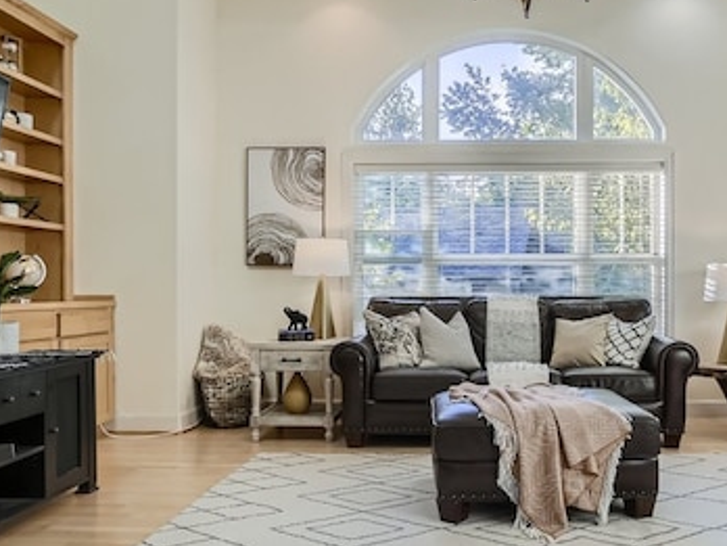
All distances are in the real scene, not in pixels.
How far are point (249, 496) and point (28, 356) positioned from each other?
1.21 m

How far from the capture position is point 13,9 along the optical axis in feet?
16.2

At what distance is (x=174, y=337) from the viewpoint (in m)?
5.47

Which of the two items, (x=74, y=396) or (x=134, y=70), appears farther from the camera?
(x=134, y=70)

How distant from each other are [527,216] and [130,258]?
9.48 ft

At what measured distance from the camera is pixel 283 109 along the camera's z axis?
619cm

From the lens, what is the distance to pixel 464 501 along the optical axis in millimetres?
3145

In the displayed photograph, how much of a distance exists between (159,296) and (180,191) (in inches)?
28.8

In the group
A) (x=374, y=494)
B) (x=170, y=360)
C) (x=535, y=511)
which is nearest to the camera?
(x=535, y=511)

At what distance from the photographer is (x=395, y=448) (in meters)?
4.84

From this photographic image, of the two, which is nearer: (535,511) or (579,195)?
(535,511)

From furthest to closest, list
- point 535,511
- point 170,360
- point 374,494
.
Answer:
point 170,360 > point 374,494 > point 535,511

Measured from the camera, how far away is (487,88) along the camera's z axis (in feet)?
19.8

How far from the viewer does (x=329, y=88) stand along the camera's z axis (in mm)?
6147

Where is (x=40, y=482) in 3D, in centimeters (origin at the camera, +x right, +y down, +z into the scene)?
(-138, 91, 354)

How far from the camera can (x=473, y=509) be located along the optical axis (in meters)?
3.36

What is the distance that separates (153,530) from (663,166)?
442 centimetres

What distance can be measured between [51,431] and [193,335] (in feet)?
6.99

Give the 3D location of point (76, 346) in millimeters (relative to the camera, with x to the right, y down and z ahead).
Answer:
(-1810, 476, 5235)

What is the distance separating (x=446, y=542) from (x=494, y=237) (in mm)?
3369

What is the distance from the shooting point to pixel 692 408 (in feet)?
18.2

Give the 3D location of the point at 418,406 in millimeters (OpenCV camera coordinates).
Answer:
(354, 838, 4776)

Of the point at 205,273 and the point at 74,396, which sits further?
the point at 205,273
